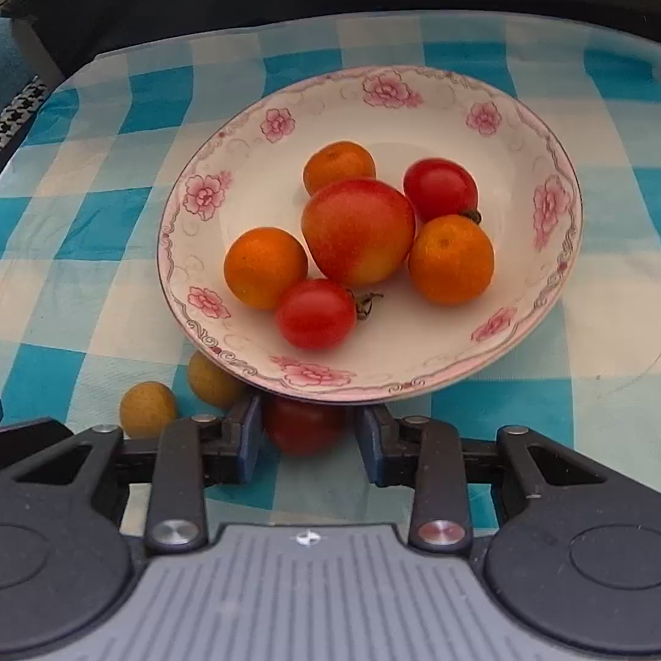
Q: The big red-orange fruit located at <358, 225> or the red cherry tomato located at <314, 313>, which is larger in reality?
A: big red-orange fruit
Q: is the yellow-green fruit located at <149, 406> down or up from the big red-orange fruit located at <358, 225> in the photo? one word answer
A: down
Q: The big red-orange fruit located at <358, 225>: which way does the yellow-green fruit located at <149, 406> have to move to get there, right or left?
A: right
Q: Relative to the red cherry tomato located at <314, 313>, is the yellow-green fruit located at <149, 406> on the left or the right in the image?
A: left
